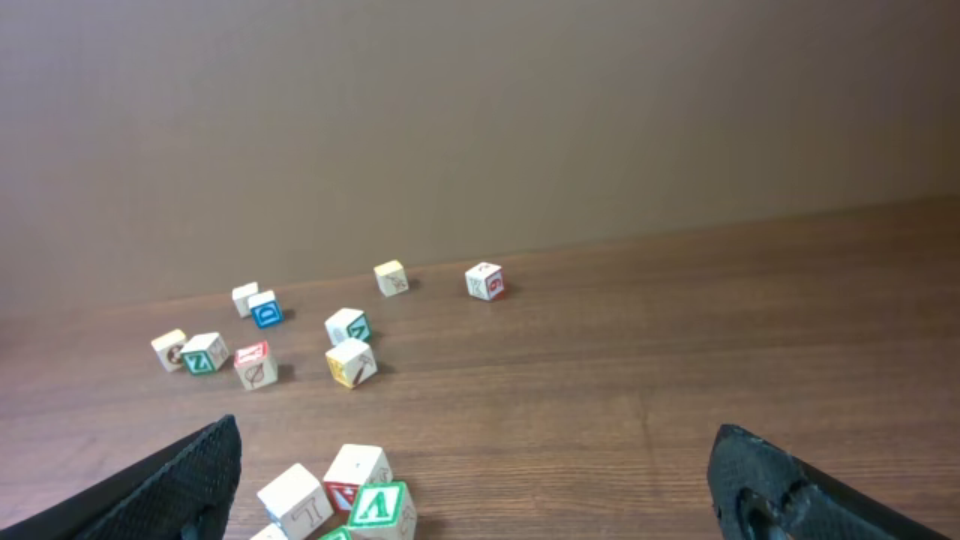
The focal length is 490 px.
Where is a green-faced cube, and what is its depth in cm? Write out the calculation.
Position in the image: (348, 324)
Opposite edges: (327, 328), (368, 323)
Size in pixels = √((368 − 327)² + (328 − 323)²) = 41 px
True size ≈ 4.0 cm
Distance = focal length × true size / size in pixels = 490 × 4.0 / 41 = 47.8 cm
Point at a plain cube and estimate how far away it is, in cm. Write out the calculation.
Position in the image: (357, 467)
Opposite edges: (327, 491), (383, 451)
Size in pixels = √((383 − 327)² + (491 − 451)²) = 69 px
True size ≈ 4.1 cm
Distance = focal length × true size / size in pixels = 490 × 4.1 / 69 = 29.1 cm
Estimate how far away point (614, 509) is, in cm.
28.2
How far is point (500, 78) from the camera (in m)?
0.545
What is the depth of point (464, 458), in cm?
33.8
